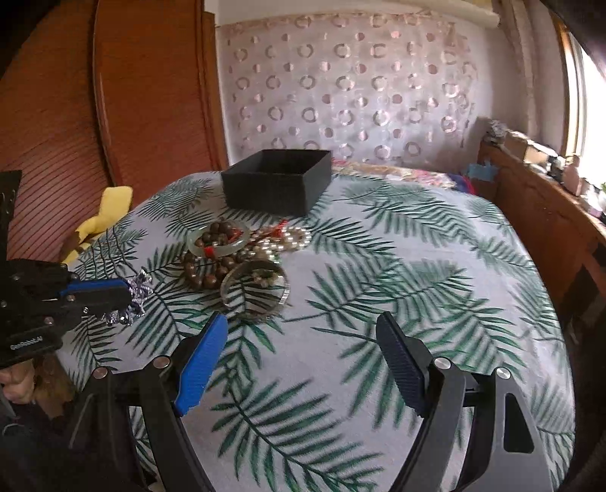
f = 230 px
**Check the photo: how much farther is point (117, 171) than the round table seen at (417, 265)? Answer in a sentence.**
In this image, point (117, 171) is behind the round table seen at (417, 265) by roughly 477 millimetres.

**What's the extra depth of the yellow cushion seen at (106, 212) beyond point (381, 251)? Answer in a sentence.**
The front-to-back separation from point (381, 251) back to the yellow cushion seen at (106, 212) is 261 millimetres.

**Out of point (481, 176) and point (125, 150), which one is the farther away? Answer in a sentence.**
Comparing point (125, 150) and point (481, 176), the more distant object is point (481, 176).

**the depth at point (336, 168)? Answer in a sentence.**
From the look of it, point (336, 168) is 1302 millimetres from the camera.

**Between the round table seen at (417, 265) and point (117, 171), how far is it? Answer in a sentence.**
The actual distance between point (117, 171) and the round table seen at (417, 265) is close to 1054 millimetres.

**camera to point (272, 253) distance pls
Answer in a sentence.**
In camera coordinates, point (272, 253) has a depth of 223 millimetres.

